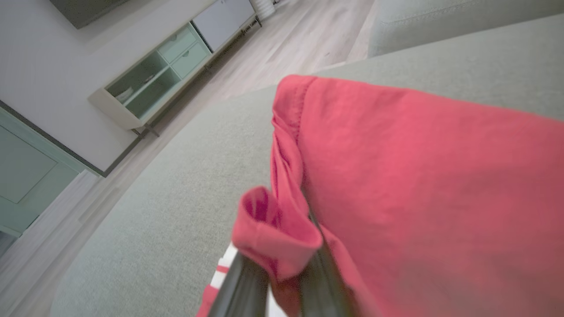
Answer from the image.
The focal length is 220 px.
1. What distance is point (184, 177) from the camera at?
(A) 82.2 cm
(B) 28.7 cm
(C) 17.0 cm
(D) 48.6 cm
B
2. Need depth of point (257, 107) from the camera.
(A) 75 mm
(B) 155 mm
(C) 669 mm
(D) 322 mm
D
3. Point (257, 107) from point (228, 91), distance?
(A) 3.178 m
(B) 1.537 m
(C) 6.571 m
B
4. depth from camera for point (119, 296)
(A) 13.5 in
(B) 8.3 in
B
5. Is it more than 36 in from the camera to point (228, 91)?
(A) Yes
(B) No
A
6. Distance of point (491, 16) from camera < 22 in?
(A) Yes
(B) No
A
